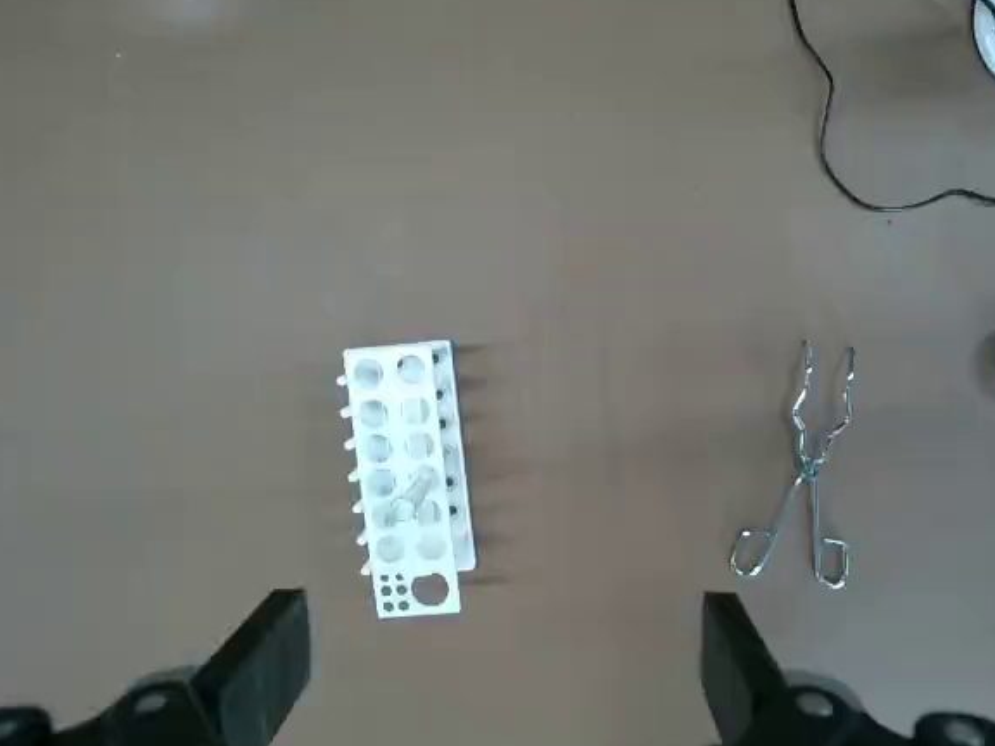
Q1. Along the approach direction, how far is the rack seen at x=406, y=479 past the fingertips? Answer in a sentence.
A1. Ignoring sideways offset, the rack seen at x=406, y=479 is ahead of the fingertips along the tool axis by 37.5 centimetres.

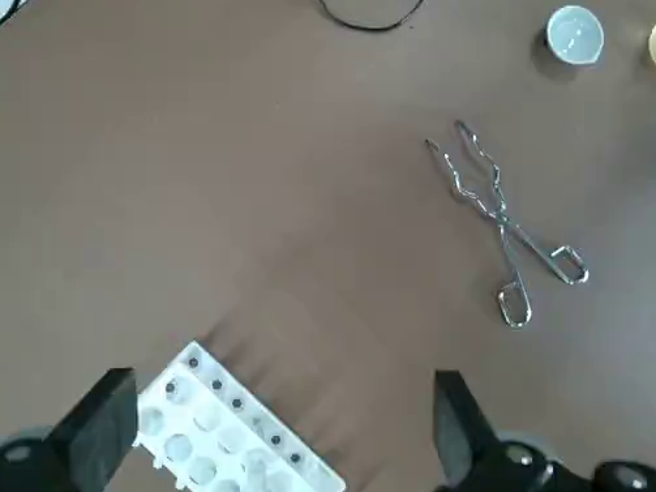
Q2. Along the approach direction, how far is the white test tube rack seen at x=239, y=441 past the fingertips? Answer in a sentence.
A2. Ignoring sideways offset, the white test tube rack seen at x=239, y=441 is ahead of the fingertips along the tool axis by 25.0 centimetres.

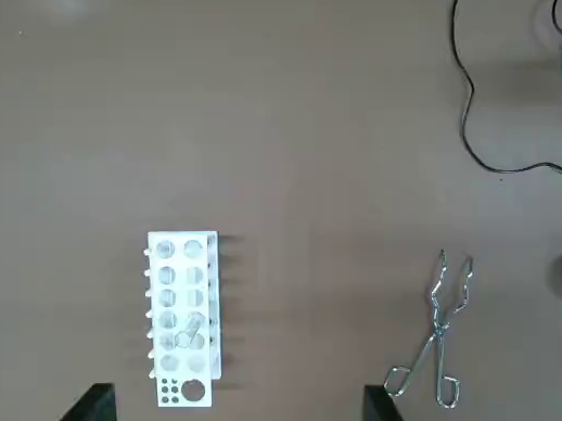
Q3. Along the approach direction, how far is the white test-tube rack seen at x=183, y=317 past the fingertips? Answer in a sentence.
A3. Ignoring sideways offset, the white test-tube rack seen at x=183, y=317 is ahead of the fingertips along the tool axis by 36.3 centimetres.

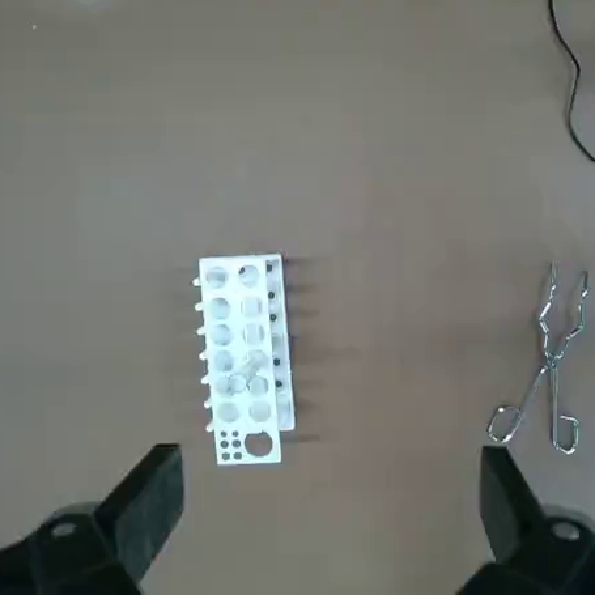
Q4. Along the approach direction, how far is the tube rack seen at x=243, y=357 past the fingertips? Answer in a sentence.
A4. Ignoring sideways offset, the tube rack seen at x=243, y=357 is ahead of the fingertips along the tool axis by 36.9 centimetres.

